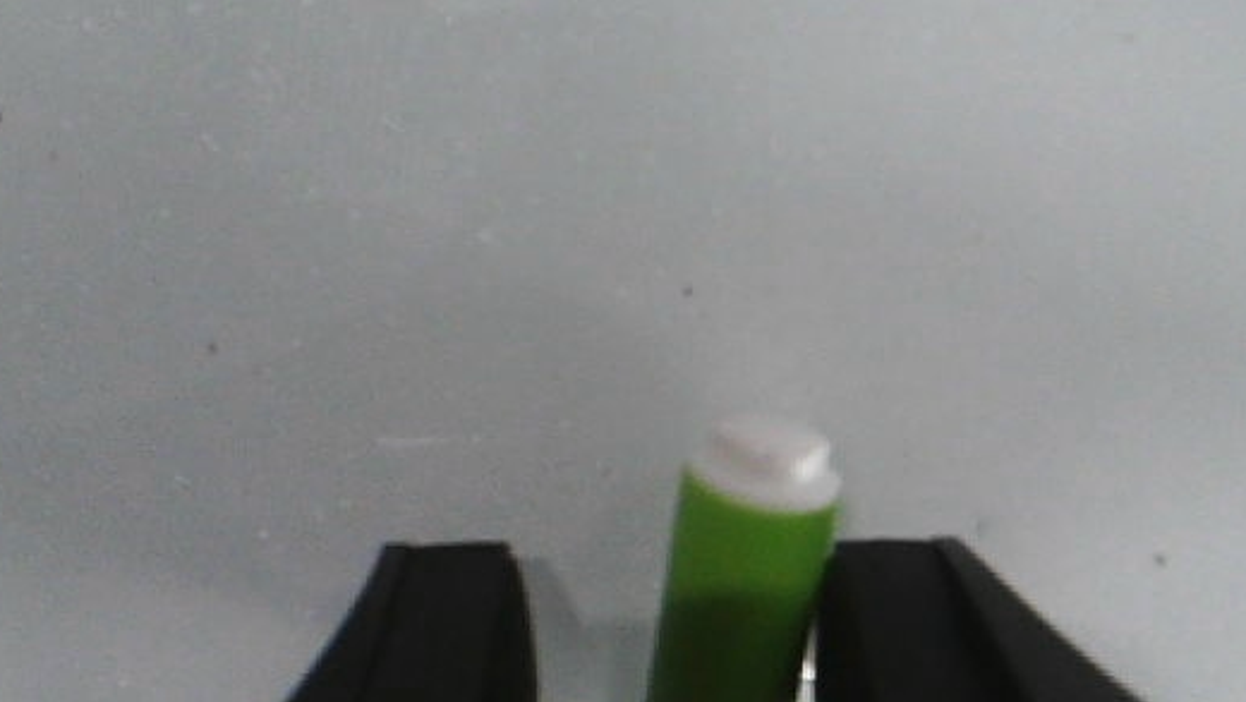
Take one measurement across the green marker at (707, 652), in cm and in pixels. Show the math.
True size ≈ 1.3 cm
Edges: (658, 643), (799, 670)
Size in pixels = √((799 - 658)² + (670 - 643)²) = 144 px
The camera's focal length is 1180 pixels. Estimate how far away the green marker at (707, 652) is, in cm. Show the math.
Depth = focal length · true size / size in pixels = 1180 · 1.3 / 144 = 10.7 cm
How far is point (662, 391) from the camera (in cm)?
11.8
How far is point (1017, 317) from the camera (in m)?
0.118
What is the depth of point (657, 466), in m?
0.120
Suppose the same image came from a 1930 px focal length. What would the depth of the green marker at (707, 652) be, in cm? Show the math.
Depth = focal length · true size / size in pixels = 1930 · 1.3 / 144 = 17.4 cm
